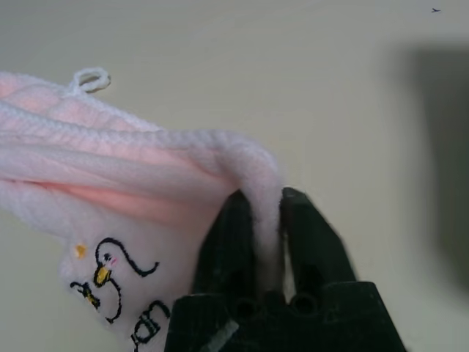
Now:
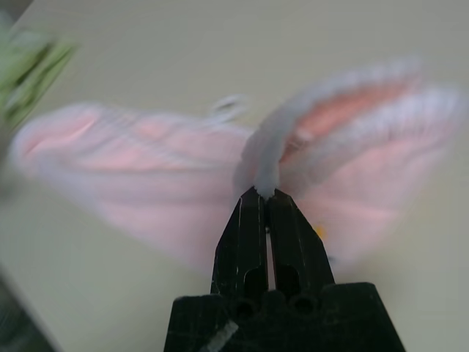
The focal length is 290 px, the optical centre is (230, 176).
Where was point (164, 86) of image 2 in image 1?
[45, 51]
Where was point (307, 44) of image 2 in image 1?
[212, 20]
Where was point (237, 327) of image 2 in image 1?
on the gripper
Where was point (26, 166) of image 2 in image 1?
out of view
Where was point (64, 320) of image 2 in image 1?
out of view
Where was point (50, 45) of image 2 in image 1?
out of view
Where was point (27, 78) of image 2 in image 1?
out of view
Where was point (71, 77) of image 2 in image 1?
out of view
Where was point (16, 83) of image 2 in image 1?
out of view
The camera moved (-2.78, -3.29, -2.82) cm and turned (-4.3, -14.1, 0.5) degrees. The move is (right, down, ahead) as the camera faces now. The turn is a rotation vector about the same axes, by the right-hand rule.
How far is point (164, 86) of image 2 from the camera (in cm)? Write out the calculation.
Match in image 1: (45, 51)
Lens distortion: small
Corrected for the turn = (45, 51) rotated by (4.3, 14.1, -0.5) degrees = (128, 42)
Disparity in y = 42 - 86 = -44 px
Pixels from centre = 42 - 176 = -134 px
Depth = (focal length * move down - pixels from centre * move ahead) / disparity = (290 * (-3.29) - (-134) * (-2.82)) / (-44) = (-954.1 - 377.88) / (-44) = -1331.98 / (-44) = 30.3 cm
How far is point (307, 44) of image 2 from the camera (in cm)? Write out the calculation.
Match in image 1: (212, 20)
Lens distortion: small
Corrected for the turn = (212, 20) rotated by (4.3, 14.1, -0.5) degrees = (283, -12)
Disparity in y = -12 - 44 = -56 px
Pixels from centre = -12 - 176 = -188 px
Depth = (focal length * move down - pixels from centre * move ahead) / disparity = (290 * (-3.29) - (-188) * (-2.82)) / (-56) = (-954.1 - 530.16) / (-56) = -1484.26 / (-56) = 26.5 cm
